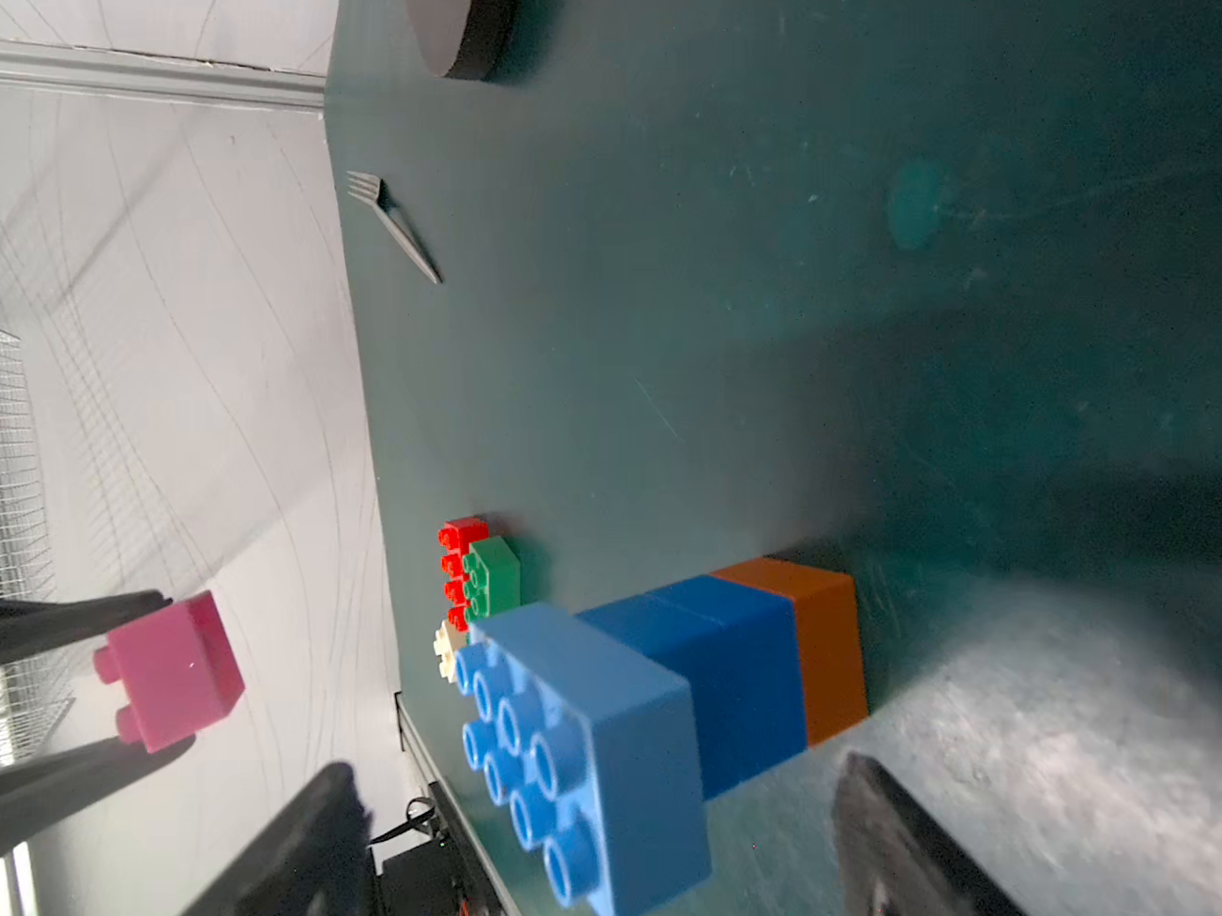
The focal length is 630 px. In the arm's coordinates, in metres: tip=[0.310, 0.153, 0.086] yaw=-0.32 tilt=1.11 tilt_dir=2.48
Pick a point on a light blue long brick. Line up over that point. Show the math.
Light blue long brick: at (583, 757)
Going straight down, the gripper lands at: (581, 805)
Offset right in the image ≈ 0.000 m
Offset up in the image ≈ 0.007 m
Image right, in the arm's axes = (cos(yaw), sin(yaw)) = (cos(-0.32), sin(-0.32)) = (0.949, -0.315)
Image up, in the arm's axes = (-sin(yaw), cos(yaw)) = (0.315, 0.949)
Move = offset right * image right + offset up * image up = 0.000 * (0.949, -0.315) + 0.007 * (0.315, 0.949) = (0.002, 0.007) m
Target = tip + move = (0.310, 0.153) + (0.002, 0.007) = (0.312, 0.160) m
Length of the move = sqrt(0.002^2 + 0.007^2) = 0.007 m
Lined up before moving (within 0.02 m)? 0.007 < 0.02, so yes
